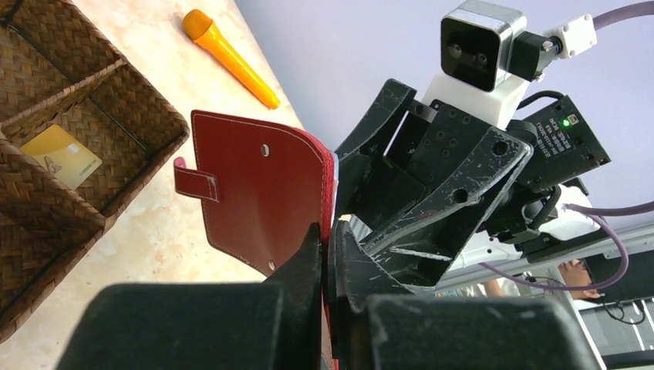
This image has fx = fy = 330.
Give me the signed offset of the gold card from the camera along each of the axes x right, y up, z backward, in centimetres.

(-26.2, 2.7, -32.2)

